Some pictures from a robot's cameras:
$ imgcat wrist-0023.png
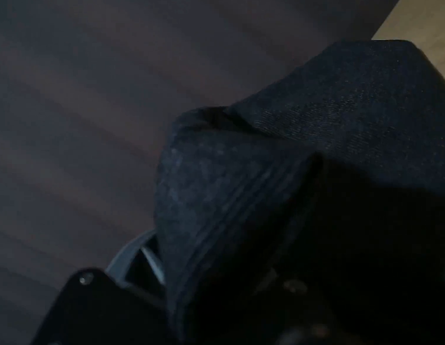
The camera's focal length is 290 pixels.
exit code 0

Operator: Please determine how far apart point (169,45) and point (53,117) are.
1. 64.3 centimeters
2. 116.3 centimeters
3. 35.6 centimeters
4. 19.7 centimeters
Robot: 3.
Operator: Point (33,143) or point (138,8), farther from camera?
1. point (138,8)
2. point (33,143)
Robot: 2.
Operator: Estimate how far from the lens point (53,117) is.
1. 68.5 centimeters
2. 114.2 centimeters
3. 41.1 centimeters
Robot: 1.
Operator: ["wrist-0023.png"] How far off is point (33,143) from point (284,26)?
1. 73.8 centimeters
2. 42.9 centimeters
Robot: 1.
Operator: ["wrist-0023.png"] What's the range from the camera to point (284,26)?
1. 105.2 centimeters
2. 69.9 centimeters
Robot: 2.
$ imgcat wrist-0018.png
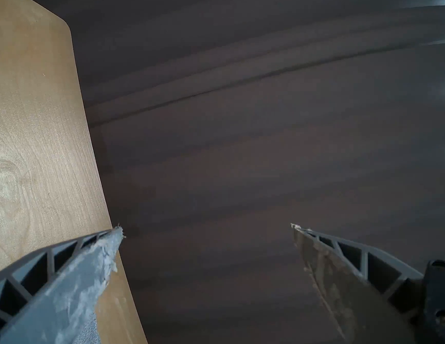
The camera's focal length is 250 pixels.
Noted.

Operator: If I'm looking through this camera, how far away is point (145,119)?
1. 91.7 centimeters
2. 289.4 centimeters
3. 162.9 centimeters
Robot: 1.
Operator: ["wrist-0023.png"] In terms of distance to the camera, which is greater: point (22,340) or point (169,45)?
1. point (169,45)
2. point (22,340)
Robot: 2.
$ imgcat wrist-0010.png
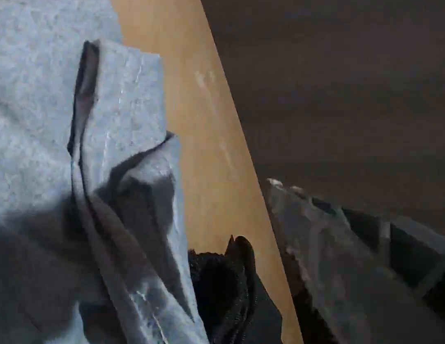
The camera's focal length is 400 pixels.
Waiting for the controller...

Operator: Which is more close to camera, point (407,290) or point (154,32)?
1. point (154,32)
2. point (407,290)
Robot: 2.
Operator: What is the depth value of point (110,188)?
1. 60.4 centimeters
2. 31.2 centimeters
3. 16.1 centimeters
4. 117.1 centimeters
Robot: 3.
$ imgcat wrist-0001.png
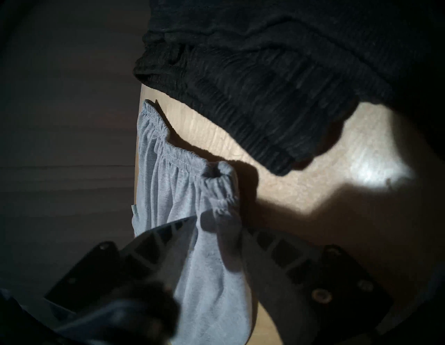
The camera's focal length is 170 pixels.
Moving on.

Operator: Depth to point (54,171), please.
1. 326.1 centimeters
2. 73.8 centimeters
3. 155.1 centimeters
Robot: 2.
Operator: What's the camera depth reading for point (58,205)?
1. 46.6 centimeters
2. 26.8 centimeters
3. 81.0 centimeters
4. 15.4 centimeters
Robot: 3.
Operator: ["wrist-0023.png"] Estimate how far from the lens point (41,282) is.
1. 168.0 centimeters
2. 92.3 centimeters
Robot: 2.
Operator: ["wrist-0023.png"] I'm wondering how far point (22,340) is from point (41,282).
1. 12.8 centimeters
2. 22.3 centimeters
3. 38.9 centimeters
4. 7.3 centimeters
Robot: 3.
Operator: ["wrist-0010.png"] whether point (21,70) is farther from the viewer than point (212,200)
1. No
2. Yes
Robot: 1.
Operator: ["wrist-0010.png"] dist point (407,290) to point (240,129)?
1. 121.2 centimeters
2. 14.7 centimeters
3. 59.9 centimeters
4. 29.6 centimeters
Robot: 4.
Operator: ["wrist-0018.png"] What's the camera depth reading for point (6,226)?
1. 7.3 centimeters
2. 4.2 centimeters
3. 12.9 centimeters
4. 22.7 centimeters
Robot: 4.
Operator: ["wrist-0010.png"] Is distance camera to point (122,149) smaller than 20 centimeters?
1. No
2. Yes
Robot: 2.
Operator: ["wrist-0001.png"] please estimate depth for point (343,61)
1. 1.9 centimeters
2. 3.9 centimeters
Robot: 2.
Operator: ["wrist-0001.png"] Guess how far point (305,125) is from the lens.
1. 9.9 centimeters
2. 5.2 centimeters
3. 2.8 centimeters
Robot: 2.
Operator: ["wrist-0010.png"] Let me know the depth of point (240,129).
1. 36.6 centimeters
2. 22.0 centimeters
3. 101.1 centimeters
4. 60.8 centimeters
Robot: 1.
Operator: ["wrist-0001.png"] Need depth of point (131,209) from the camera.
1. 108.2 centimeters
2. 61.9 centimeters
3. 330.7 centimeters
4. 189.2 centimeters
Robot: 1.
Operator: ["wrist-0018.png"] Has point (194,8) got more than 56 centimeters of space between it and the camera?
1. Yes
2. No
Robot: 1.
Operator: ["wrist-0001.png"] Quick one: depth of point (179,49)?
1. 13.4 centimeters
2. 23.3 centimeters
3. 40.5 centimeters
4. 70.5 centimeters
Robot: 1.
